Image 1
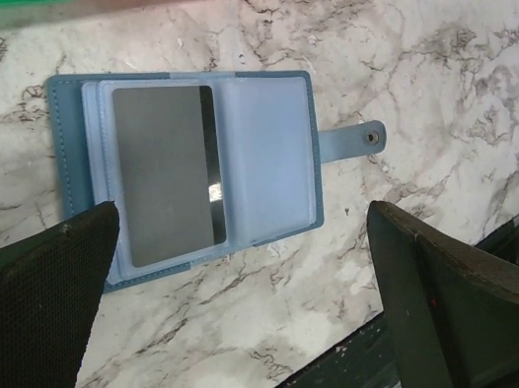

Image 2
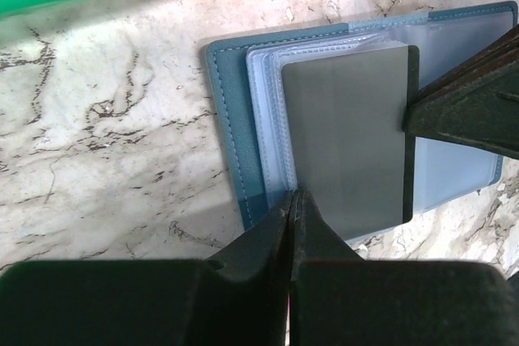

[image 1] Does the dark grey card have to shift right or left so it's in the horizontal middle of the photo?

Right

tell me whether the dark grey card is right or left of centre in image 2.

Right

